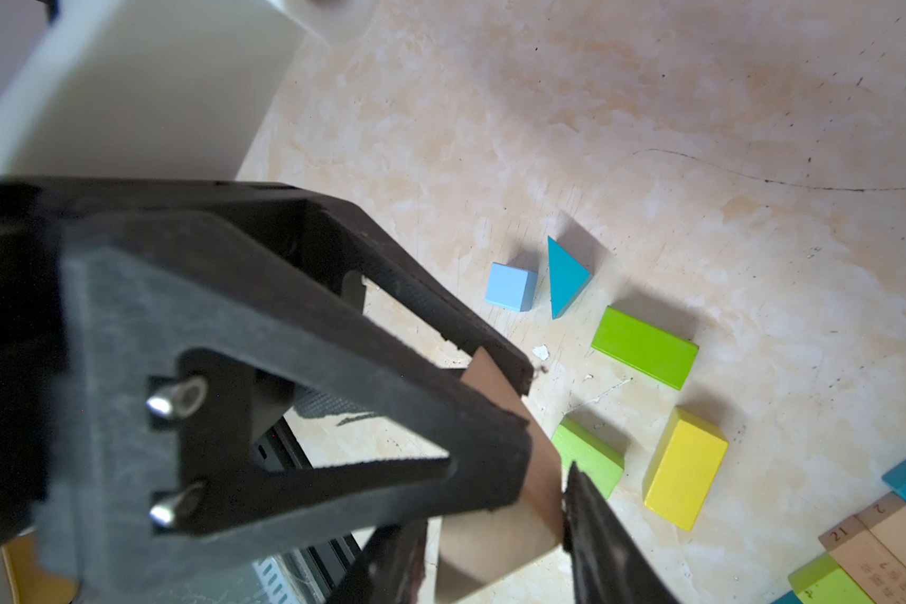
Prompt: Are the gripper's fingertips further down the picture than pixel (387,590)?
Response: No.

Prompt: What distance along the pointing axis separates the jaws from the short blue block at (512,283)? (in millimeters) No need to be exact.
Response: That'd be 180 millimetres.

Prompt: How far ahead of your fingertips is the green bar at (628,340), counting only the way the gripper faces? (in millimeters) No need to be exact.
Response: Still 137 millimetres.

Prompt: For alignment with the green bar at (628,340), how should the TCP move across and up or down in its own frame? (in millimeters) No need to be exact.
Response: The alignment correction needed for the green bar at (628,340) in the gripper's own frame is 87 millimetres to the right and 44 millimetres down.

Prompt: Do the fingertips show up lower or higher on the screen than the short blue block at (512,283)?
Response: The fingertips are lower in the frame.

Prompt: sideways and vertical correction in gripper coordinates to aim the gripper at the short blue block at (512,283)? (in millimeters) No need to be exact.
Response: It's 11 millimetres to the right and 25 millimetres down.

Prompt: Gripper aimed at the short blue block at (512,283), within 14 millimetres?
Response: no

